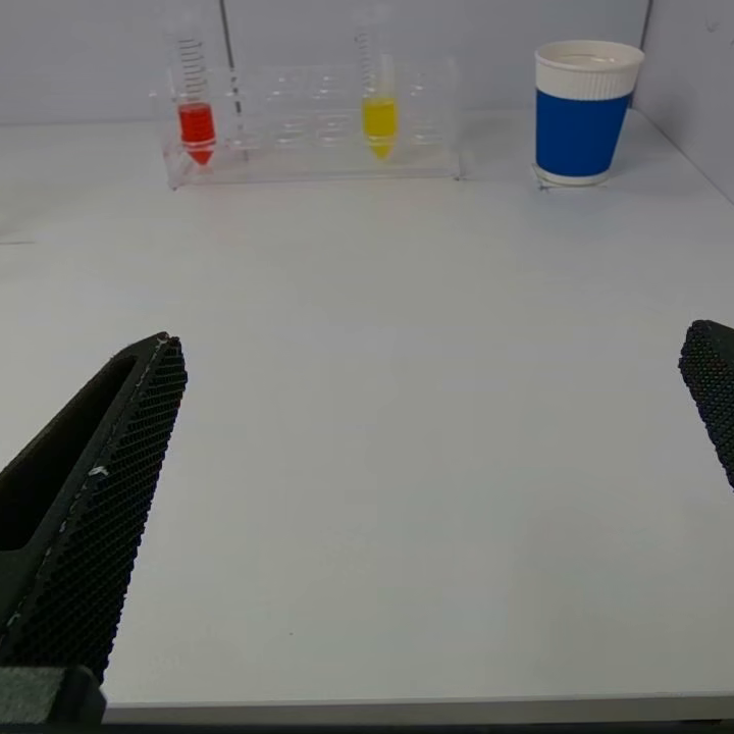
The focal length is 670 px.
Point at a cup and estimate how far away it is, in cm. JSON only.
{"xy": [587, 69], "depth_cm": 45.5}
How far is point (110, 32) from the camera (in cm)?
62.7
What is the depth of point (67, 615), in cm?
7.8
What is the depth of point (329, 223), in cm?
47.9
